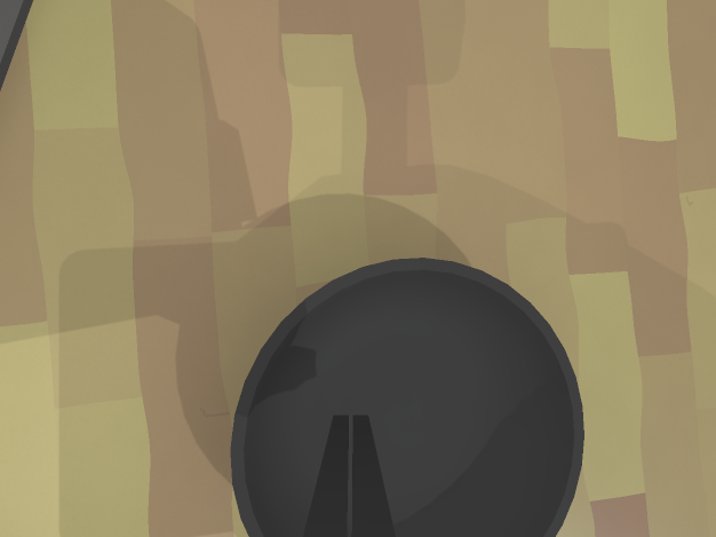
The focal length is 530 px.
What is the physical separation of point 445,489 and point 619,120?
0.13 m

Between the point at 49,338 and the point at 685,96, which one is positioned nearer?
the point at 49,338

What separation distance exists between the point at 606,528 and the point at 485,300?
88mm

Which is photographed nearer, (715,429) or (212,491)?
(212,491)

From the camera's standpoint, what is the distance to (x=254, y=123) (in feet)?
0.47

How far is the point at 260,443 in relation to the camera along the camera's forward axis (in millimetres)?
130

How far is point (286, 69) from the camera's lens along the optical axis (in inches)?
5.79

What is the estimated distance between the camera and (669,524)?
170mm

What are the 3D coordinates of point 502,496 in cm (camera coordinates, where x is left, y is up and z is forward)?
(-4.0, -6.3, 14.7)

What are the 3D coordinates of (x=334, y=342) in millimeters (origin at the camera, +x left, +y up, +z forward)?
(6, -20, 143)

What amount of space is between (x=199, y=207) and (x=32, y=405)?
6.5 cm

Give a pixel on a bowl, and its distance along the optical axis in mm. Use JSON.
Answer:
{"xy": [428, 400], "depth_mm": 149}

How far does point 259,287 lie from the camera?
144 millimetres

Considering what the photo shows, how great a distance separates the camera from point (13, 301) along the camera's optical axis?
5.18 inches

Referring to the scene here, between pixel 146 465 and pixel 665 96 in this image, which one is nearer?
pixel 146 465

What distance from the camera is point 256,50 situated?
0.14m

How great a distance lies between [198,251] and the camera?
141 millimetres

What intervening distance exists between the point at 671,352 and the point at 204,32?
17.2 cm
